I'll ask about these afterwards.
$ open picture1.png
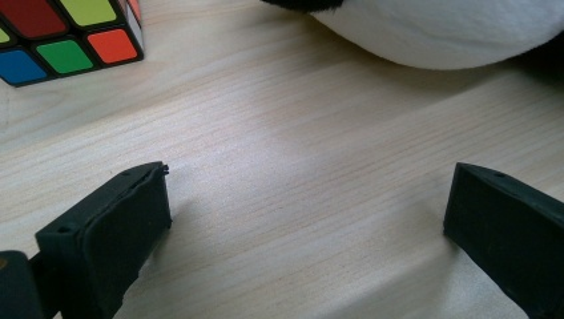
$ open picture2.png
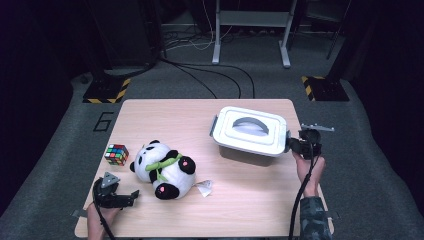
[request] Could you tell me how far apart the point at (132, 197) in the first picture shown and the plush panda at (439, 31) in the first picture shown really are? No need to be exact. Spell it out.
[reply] four inches
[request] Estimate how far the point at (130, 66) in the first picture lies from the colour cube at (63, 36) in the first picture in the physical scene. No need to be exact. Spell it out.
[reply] one inch
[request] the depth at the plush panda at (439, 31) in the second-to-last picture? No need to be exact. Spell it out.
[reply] three inches
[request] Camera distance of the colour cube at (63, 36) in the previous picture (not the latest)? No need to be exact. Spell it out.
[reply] four inches
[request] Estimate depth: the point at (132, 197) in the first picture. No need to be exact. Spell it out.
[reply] three inches
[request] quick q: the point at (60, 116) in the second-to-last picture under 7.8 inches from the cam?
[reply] yes
